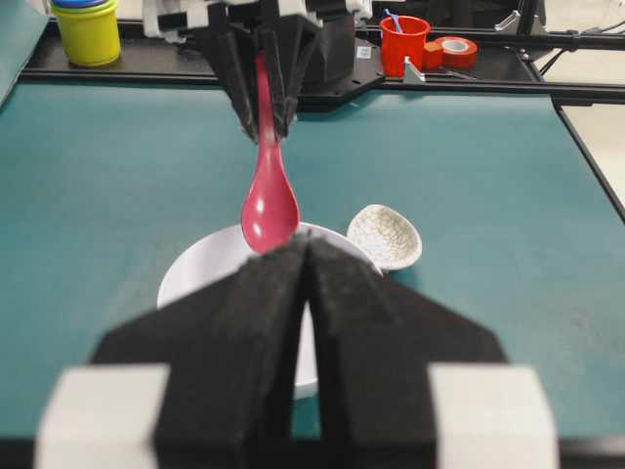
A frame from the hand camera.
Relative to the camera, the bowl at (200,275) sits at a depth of 432 mm.
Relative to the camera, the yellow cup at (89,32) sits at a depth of 764 mm.
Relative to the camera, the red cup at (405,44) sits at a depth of 773 mm.
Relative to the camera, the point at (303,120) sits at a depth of 700 mm.
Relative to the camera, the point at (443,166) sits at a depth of 637 mm.
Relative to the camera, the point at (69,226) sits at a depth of 545 mm.
